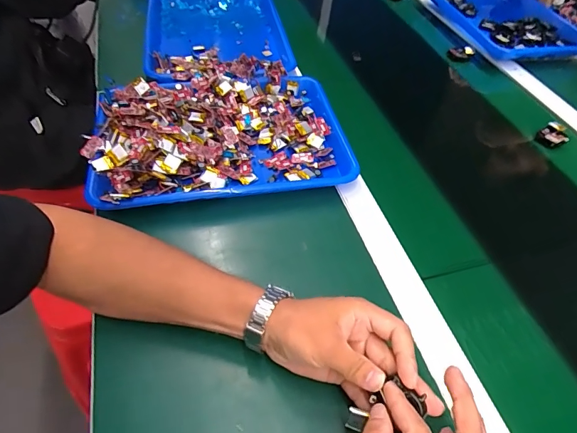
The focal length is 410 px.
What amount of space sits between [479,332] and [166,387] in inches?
12.35

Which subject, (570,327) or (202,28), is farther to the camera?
(570,327)

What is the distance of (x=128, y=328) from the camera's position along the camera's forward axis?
0.39m

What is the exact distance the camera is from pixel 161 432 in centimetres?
34.1

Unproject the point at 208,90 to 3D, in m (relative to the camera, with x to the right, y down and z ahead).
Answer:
(-0.121, -0.192, 0.617)

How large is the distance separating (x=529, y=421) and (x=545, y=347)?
0.07 metres

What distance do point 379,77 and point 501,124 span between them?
13.47 inches

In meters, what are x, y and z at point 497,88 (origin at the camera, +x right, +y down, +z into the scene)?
(0.431, -0.263, 0.837)

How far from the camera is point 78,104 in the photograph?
2.682 feet

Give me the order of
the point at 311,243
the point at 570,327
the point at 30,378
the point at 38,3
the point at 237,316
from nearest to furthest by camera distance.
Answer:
the point at 237,316
the point at 311,243
the point at 30,378
the point at 38,3
the point at 570,327

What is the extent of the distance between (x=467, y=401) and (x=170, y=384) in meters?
0.24

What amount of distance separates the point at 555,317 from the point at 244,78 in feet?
3.75

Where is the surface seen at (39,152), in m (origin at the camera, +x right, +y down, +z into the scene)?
(-0.485, -0.126, 0.793)

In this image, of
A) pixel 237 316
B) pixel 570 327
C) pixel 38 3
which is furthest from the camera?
pixel 570 327

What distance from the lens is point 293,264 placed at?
455mm

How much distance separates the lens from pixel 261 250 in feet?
1.51

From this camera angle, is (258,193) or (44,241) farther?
(258,193)

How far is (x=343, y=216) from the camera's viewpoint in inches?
19.54

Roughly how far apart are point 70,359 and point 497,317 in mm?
773

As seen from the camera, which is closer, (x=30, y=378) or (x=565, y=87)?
(x=30, y=378)

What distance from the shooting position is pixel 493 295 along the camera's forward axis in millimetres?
444

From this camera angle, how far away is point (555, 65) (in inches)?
32.73

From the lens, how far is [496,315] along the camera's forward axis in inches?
16.93
